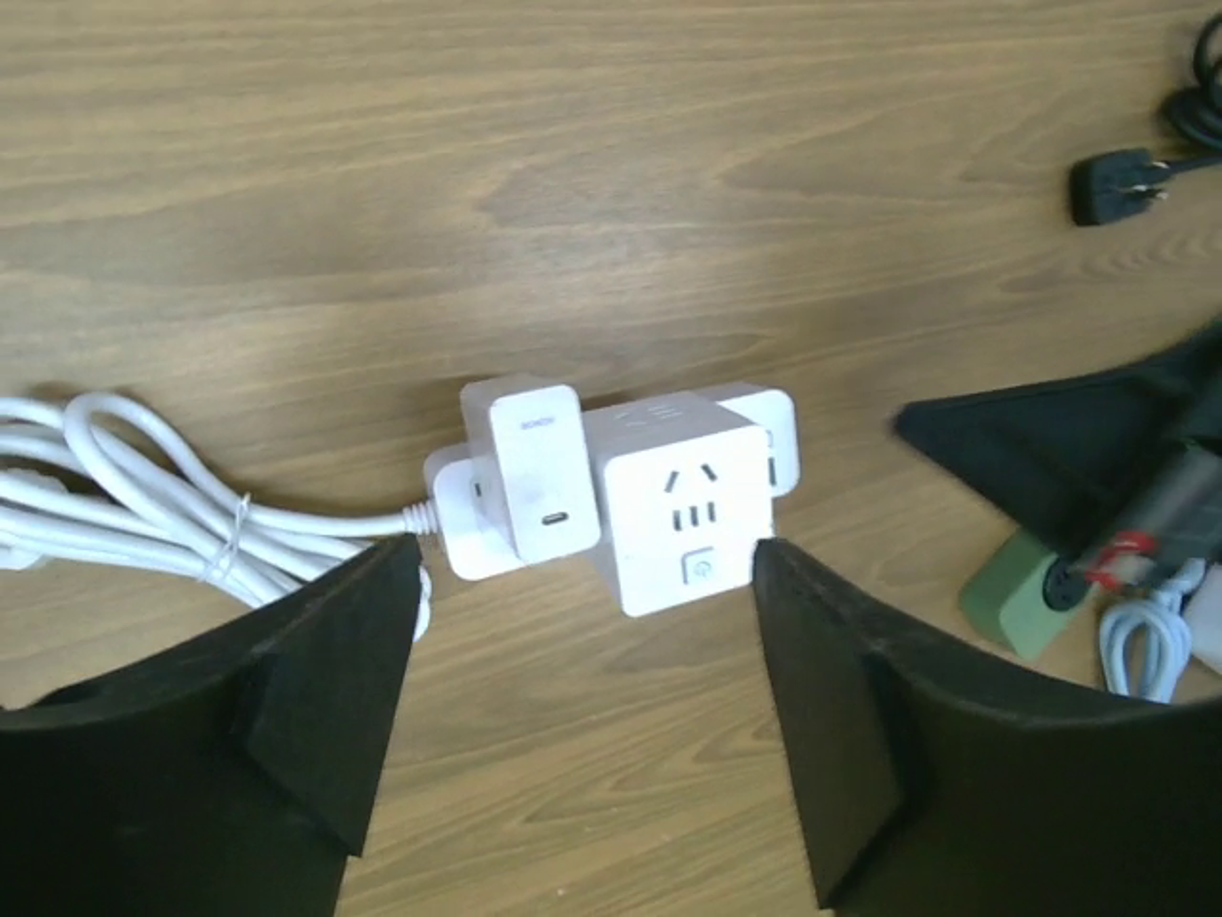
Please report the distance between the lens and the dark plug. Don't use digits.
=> fifteen inches
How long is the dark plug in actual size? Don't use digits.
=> two inches
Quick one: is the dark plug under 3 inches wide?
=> yes
